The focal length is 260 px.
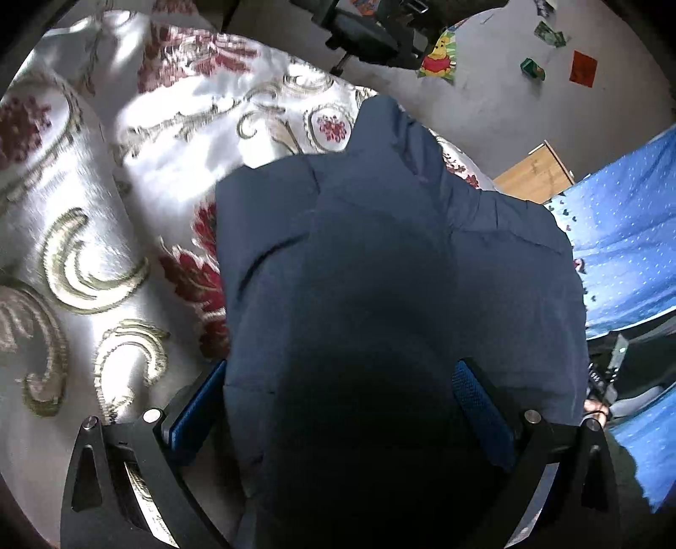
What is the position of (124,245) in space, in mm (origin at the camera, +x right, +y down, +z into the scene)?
(-75, -14, 66)

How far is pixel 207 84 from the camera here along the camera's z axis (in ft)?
0.512

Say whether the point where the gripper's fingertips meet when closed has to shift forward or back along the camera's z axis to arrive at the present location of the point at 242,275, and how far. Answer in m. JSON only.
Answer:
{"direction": "back", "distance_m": 0.027}

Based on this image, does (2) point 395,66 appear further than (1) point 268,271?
Yes

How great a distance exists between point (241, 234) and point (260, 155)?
0.088 metres

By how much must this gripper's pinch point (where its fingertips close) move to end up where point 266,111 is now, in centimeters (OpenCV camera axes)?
(-6.3, -18.4, 4.9)

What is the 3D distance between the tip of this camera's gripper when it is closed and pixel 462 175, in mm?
331

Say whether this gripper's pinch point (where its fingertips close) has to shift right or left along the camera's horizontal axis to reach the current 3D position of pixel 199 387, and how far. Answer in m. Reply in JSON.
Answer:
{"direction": "left", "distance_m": 0.051}

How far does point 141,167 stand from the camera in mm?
116

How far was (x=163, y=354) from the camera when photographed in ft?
0.232

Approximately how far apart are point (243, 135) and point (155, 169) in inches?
2.79

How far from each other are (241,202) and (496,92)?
2144 mm

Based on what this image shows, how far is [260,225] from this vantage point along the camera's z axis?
111mm

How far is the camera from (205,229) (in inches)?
4.83

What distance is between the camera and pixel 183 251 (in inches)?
4.42

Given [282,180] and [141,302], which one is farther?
[282,180]

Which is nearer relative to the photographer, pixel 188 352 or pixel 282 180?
pixel 188 352

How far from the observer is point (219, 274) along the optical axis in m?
0.123

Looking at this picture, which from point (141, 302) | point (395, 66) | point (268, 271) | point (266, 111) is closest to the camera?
point (141, 302)

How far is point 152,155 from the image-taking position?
0.399 ft

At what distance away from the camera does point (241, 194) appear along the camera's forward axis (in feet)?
0.393

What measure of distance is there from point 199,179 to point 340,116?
0.557 ft

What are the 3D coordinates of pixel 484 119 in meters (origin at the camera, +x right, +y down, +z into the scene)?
(1.148, -1.302, 1.494)

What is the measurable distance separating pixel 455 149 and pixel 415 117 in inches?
63.72

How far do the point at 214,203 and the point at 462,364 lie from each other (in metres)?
0.151

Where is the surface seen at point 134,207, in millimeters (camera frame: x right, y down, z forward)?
(-109, -40, 100)

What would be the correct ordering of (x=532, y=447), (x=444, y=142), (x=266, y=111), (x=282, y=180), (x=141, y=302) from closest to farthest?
(x=532, y=447), (x=141, y=302), (x=282, y=180), (x=266, y=111), (x=444, y=142)
